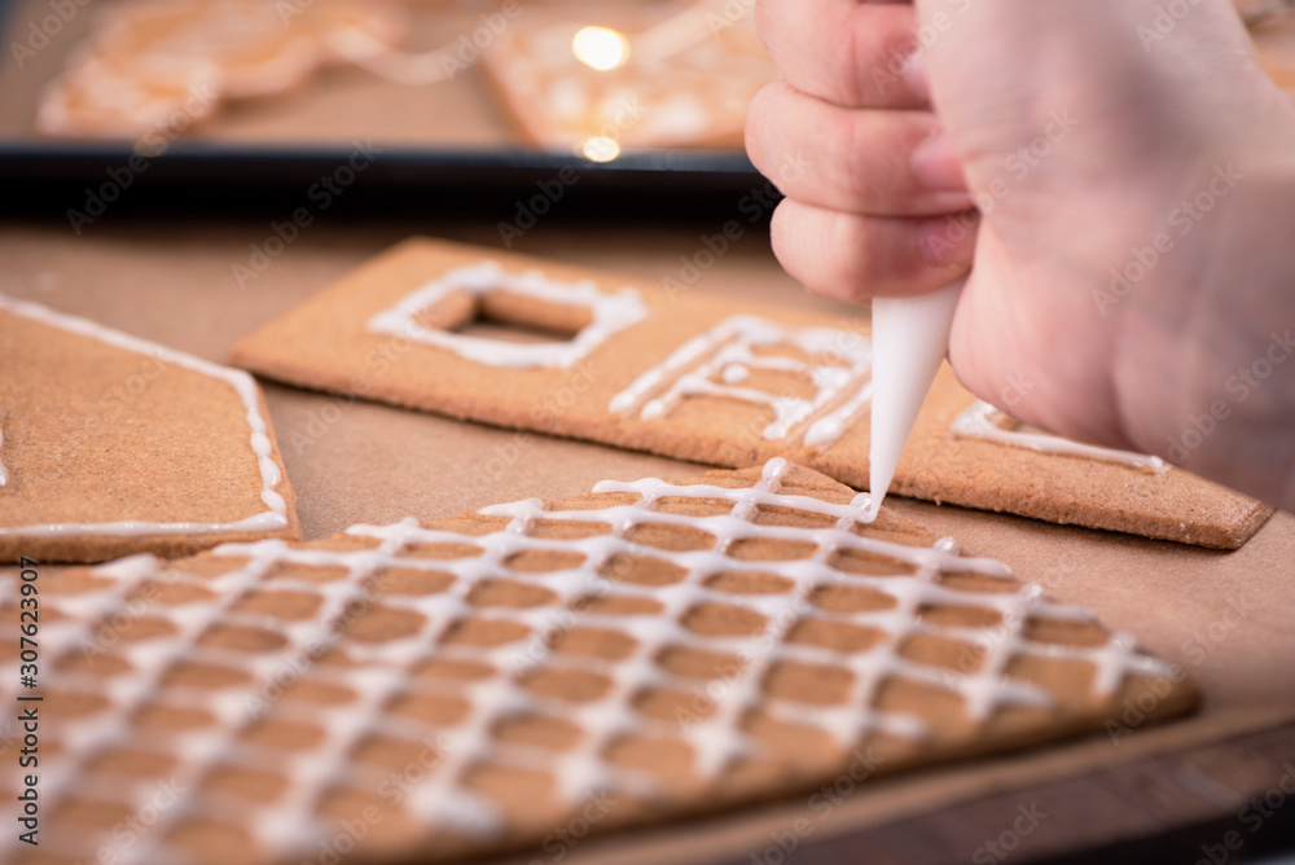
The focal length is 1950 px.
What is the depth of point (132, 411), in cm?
27.1
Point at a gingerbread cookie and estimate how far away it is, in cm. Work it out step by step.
Location: (697, 387)
Edge pixels: (293, 310), (1264, 512)
Size in the image = √((1264 − 293)² + (512 − 310)²) = 992 px
Actual size ≈ 14.5 cm
Distance = focal length × actual size ÷ size in the image = 1950 × 14.5 ÷ 992 = 28.5 cm
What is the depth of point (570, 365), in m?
0.288
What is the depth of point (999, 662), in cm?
21.9
